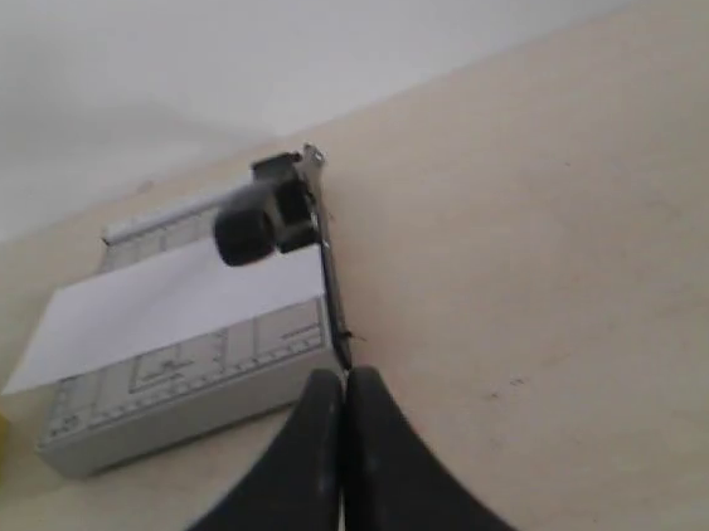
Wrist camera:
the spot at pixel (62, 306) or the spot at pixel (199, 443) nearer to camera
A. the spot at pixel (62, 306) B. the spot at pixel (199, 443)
B
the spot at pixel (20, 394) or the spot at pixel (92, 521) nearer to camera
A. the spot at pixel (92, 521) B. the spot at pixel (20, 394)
A
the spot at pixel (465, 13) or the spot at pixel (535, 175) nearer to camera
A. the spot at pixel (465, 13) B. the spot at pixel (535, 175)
B
